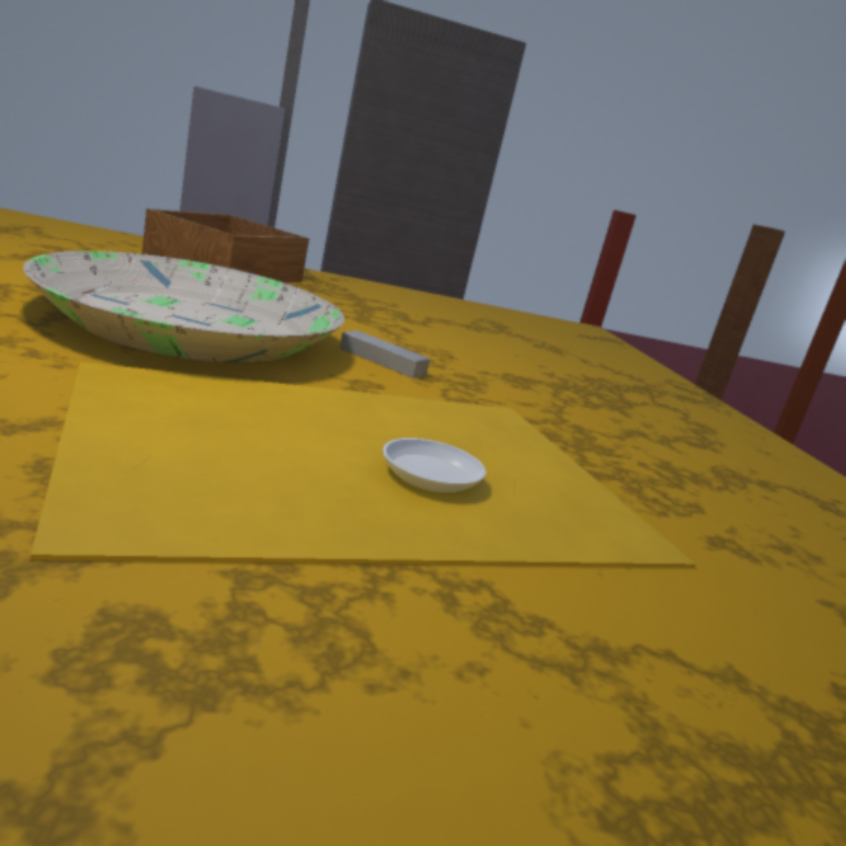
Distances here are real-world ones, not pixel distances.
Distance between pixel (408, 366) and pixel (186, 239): 39.1 cm
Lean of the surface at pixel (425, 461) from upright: 88 degrees
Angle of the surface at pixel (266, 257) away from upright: 0 degrees
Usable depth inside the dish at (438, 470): 0.9 cm
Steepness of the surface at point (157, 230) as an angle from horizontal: 90 degrees
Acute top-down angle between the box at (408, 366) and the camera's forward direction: 61 degrees
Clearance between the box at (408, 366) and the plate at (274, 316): 1.8 cm
